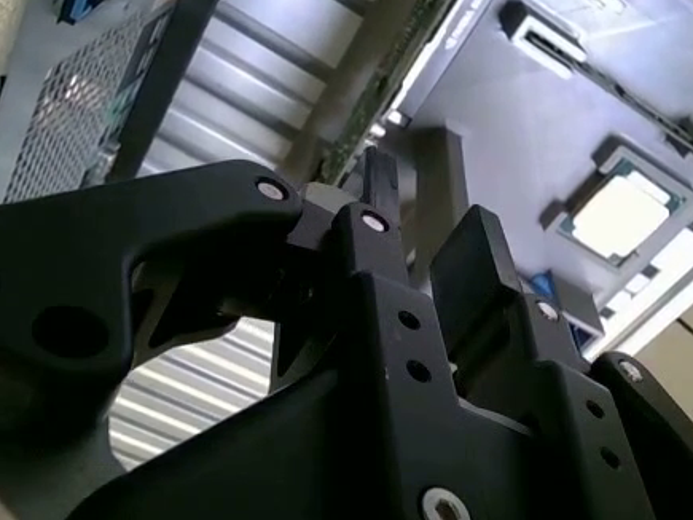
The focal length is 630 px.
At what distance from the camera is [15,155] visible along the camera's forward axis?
0.644ft

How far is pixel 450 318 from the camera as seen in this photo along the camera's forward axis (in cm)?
13.3

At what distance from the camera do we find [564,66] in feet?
0.916

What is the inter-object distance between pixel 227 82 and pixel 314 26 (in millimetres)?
56

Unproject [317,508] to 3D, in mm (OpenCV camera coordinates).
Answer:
(-3, 25, 66)

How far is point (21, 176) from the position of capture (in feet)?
0.705

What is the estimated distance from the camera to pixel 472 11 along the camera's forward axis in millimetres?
224

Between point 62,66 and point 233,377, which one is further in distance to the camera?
point 233,377

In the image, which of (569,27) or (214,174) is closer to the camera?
(214,174)

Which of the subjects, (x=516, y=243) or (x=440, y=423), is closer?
(x=440, y=423)

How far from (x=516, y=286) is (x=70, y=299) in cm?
8.3

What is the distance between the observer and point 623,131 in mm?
318

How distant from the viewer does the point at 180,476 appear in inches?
2.48

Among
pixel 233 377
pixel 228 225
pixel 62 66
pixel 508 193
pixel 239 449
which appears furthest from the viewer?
pixel 233 377

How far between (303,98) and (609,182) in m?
0.168

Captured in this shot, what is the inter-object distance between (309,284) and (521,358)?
0.038 m

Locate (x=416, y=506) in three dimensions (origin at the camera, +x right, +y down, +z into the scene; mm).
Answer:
(7, 24, 61)

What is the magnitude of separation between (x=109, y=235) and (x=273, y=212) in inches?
1.21

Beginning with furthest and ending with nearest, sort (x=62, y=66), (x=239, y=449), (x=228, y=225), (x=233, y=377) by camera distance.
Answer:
(x=233, y=377) → (x=62, y=66) → (x=228, y=225) → (x=239, y=449)

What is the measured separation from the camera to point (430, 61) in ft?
0.773

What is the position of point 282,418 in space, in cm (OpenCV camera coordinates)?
(-0.7, 1.8, 7.4)

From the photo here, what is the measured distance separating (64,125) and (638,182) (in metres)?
0.269

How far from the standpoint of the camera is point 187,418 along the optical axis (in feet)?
1.610
